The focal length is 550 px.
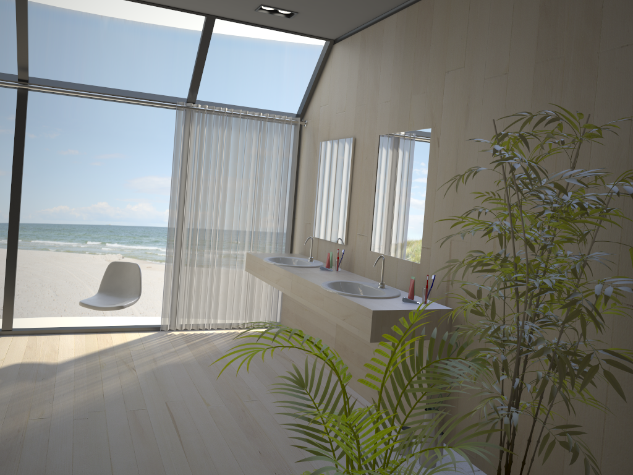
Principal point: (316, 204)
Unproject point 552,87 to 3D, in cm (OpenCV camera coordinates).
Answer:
(112, -55, 259)

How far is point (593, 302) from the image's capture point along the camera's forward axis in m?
2.32

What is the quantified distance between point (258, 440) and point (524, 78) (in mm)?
2382

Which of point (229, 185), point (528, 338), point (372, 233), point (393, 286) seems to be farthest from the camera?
point (229, 185)

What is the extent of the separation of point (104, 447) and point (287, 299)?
2565 mm

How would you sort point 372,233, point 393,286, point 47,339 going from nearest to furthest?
point 393,286 < point 372,233 < point 47,339

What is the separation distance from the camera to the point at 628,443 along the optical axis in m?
2.13

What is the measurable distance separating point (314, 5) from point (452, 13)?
3.69ft

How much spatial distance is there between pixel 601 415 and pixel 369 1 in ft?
9.58

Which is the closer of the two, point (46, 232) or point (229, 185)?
point (229, 185)

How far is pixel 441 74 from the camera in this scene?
11.2 ft

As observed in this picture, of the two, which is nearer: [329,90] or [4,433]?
[4,433]

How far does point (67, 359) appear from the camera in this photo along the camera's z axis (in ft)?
13.4

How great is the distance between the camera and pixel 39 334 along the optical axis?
464 centimetres

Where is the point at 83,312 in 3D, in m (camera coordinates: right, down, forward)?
(-6.12, 2.83, 14.35)

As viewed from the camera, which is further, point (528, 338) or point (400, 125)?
point (400, 125)

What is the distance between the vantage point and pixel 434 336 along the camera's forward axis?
180 centimetres

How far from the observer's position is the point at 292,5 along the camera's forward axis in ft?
13.3

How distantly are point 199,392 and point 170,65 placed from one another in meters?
12.6

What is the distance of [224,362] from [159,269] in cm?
1118

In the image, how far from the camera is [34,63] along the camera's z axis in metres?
13.6

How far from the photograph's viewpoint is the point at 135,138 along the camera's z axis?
14.6 metres

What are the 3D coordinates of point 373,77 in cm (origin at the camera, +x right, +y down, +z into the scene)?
(44, -98, 421)
